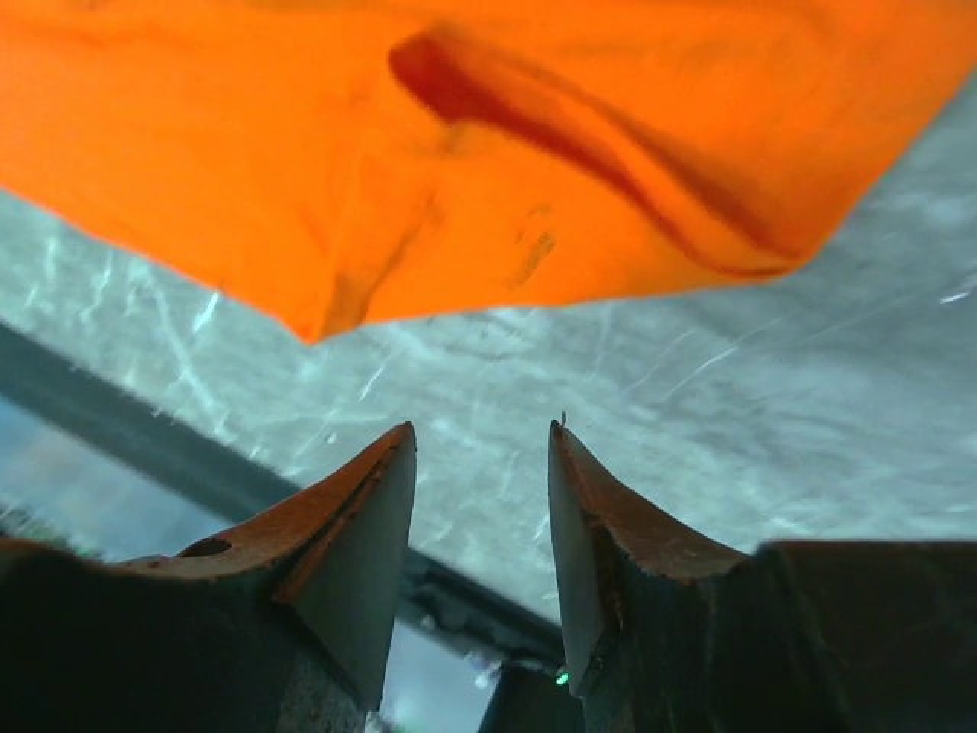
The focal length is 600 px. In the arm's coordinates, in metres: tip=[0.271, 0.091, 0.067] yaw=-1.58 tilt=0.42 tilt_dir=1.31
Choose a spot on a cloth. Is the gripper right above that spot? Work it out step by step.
Cloth: at (347, 164)
Spot straight below the gripper: (557, 305)
Offset right in the image ≈ -0.068 m
Offset up in the image ≈ 0.035 m
Image right, in the arm's axes = (cos(yaw), sin(yaw)) = (cos(-1.58), sin(-1.58)) = (-0.009, -1.000)
Image up, in the arm's axes = (-sin(yaw), cos(yaw)) = (1.000, -0.009)
Move = offset right × image right + offset up × image up = -0.068 × (-0.009, -1.000) + 0.035 × (1.000, -0.009) = (0.036, 0.068) m
Goal = tip + move = (0.271, 0.091) + (0.036, 0.068) = (0.307, 0.159) m
Distance to move = √(0.036² + 0.068²) = 0.077 m
Lined up (within 0.02 m)? 0.077 ≥ 0.02, so no
